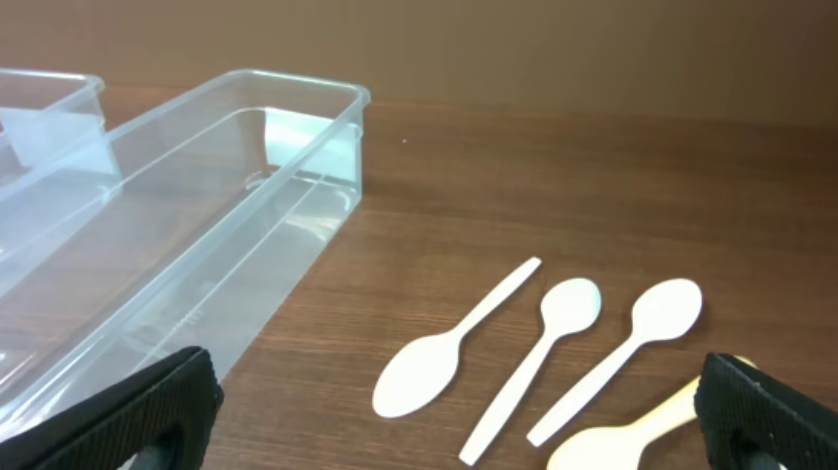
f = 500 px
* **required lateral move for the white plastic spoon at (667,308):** right
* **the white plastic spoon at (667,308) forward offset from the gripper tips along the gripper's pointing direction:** 20.4 centimetres
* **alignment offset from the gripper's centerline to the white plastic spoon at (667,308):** 14.2 centimetres right and 14.2 centimetres down
